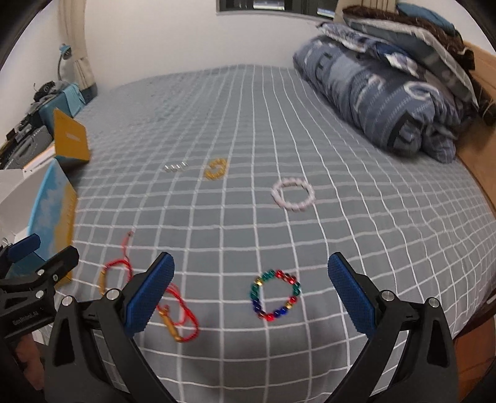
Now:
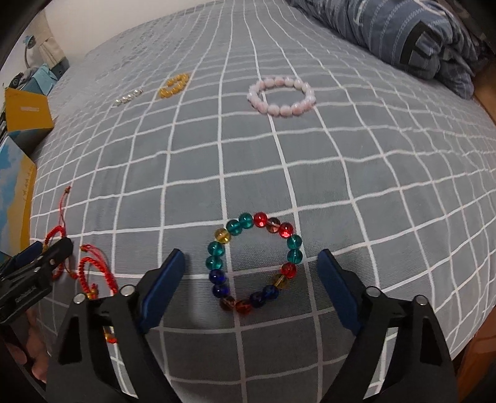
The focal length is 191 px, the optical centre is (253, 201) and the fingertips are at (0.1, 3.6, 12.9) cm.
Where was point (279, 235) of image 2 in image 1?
[288, 282]
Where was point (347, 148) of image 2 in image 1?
[330, 233]
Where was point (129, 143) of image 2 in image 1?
[188, 212]
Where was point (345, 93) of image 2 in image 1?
[335, 192]
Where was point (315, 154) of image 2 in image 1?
[311, 237]
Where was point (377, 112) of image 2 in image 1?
[355, 204]
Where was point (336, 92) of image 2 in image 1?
[330, 190]
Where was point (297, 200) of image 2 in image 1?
[299, 263]
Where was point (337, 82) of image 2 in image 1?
[331, 181]
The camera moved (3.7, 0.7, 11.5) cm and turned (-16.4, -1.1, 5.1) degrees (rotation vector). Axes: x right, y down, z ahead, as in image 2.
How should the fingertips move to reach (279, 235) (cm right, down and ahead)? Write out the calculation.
In image 1: (288, 282)
Lens distortion: too large to triangulate
Estimated depth ≈ 12.4 cm
Right of the camera = (x − centre x) × depth / focal length = (279 − 253) × 12.4 / 191 = 1.7 cm
Down from the camera = (y − centre y) × depth / focal length = (235 − 201) × 12.4 / 191 = 2.2 cm
From the fingertips = (right, down, depth) − fingertips = (1.7, 2.2, 12.4) − (0.1, 3.6, 12.9) = (1.6, -1.4, -0.5) cm
Between the fingers? maybe
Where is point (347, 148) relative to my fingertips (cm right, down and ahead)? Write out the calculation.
In image 1: (330, 233)
Lens distortion: too large to triangulate
Estimated depth ≈ 15.0 cm
Right of the camera ≈ 8.3 cm
Down from the camera ≈ -4.7 cm
From the fingertips = (right, down, depth) − fingertips = (8.3, -4.7, 15.0) − (0.1, 3.6, 12.9) = (8.2, -8.3, 2.1) cm
Between the fingers? no
